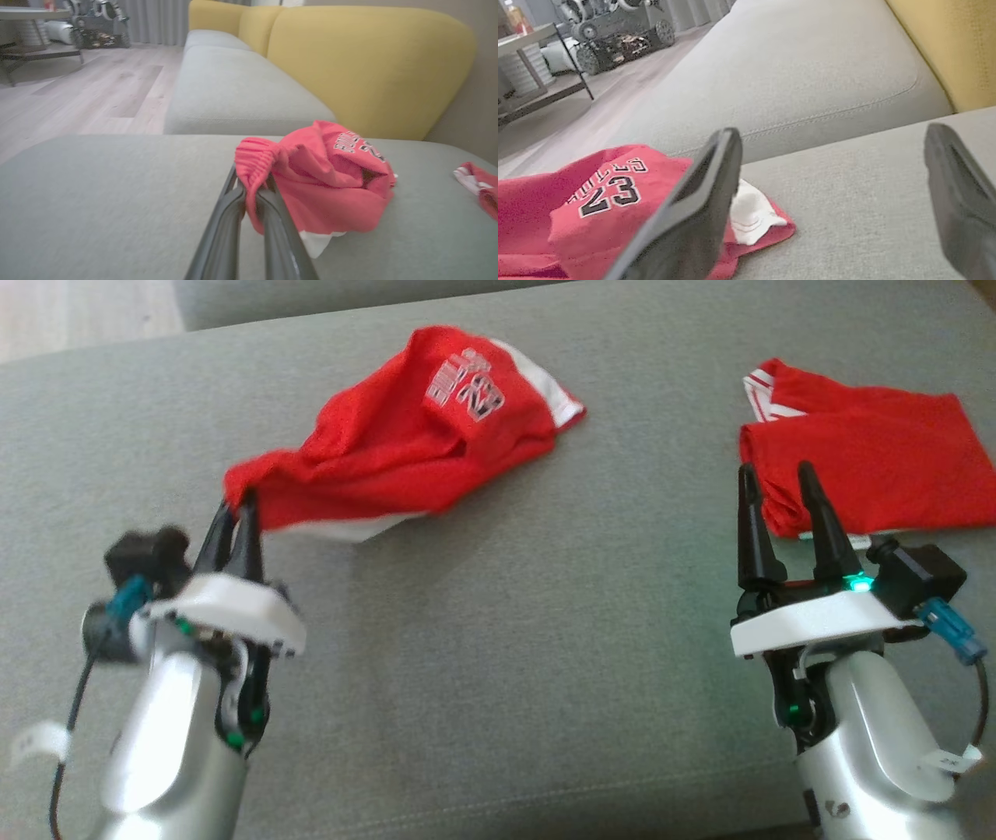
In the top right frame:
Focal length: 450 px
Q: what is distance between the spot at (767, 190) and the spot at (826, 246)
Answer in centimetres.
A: 11.2cm
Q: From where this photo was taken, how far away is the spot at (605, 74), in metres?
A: 3.237m
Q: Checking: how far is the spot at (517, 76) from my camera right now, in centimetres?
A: 342.0cm
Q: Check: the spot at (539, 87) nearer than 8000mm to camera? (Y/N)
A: Y
